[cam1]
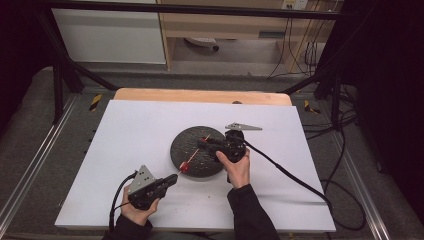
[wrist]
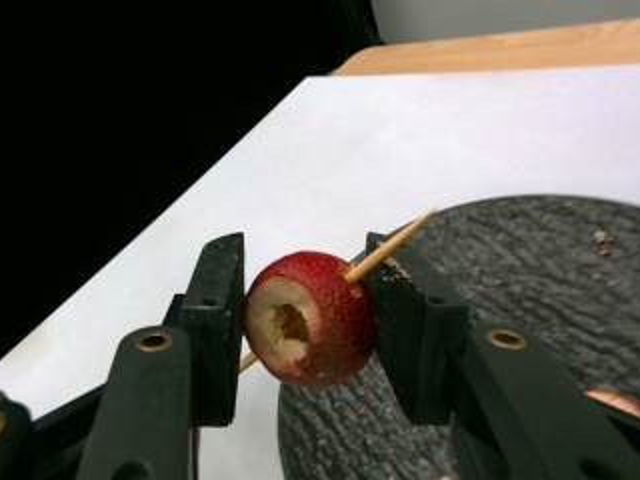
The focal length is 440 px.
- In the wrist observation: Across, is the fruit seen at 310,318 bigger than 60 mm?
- No
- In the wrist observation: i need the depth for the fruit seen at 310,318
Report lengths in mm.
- 84 mm
